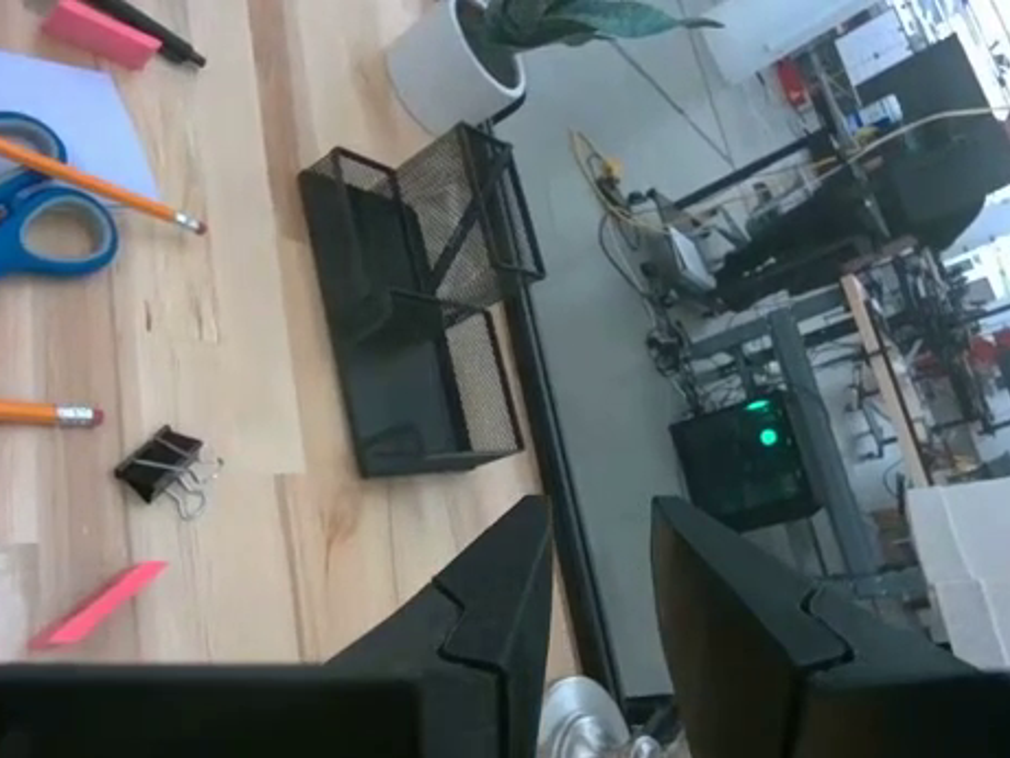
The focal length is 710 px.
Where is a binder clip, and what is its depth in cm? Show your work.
Location: (165, 463)
Edge pixels: (133, 451), (204, 487)
Size in the image = sqrt((204 - 133)^2 + (487 - 451)^2) = 80 px
Physical size ≈ 3.7 cm
Depth = focal length * physical size / size in the image = 710 * 3.7 / 80 = 32.8 cm
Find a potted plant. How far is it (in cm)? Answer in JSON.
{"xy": [456, 55], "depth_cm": 55.5}
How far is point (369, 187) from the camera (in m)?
0.48
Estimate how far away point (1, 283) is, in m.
0.30
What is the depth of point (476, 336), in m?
0.51
